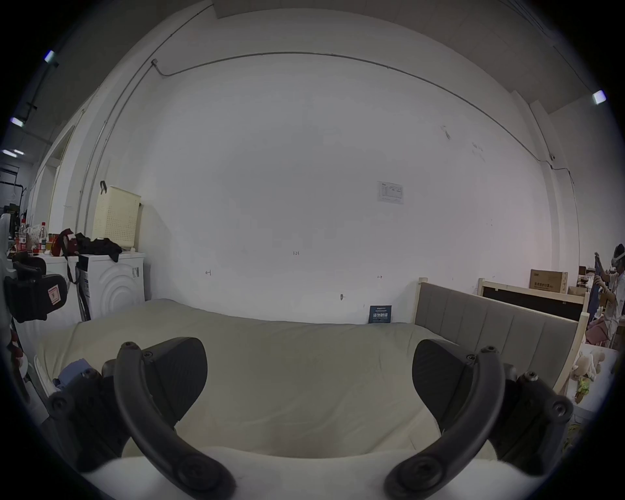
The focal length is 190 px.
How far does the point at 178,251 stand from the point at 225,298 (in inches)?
21.27

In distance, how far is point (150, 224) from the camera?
119.0 centimetres

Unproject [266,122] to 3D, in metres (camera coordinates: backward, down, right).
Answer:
(-1.252, -1.041, -0.375)

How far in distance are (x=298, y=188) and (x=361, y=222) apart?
1.686 feet

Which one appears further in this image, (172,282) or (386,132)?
(386,132)

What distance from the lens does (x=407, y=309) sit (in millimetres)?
1290

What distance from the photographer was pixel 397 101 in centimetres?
132.0

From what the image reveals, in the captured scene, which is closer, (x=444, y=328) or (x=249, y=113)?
(x=444, y=328)

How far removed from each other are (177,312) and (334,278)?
1097 mm

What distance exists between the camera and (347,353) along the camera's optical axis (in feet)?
2.593

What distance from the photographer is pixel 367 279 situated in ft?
4.193

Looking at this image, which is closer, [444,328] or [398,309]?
[444,328]

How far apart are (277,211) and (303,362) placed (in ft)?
3.129

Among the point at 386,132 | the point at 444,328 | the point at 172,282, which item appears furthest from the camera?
the point at 386,132

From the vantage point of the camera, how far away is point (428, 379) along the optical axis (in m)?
0.063

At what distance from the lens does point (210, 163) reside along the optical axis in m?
1.225

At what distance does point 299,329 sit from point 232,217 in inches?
34.96

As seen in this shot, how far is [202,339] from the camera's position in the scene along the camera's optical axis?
2.403 feet

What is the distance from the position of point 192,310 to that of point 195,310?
0.028 meters

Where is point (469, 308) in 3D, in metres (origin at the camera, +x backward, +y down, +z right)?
(-0.685, 0.295, 0.797)

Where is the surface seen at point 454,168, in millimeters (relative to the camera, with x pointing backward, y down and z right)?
(-1336, -797, 1385)

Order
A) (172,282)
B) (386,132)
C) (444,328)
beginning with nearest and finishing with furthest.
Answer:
1. (444,328)
2. (172,282)
3. (386,132)

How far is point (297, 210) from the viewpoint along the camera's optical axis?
1259mm
